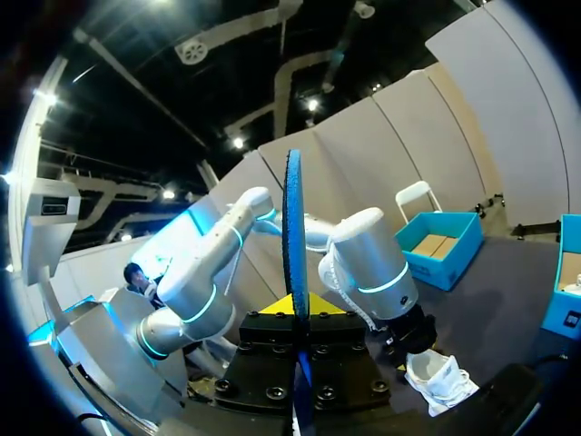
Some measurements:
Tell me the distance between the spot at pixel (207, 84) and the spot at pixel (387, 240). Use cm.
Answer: 434 centimetres
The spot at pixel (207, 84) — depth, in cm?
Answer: 278 centimetres
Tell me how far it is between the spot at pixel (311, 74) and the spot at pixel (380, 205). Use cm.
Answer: 410 centimetres
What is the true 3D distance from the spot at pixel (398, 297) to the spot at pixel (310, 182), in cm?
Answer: 166 centimetres
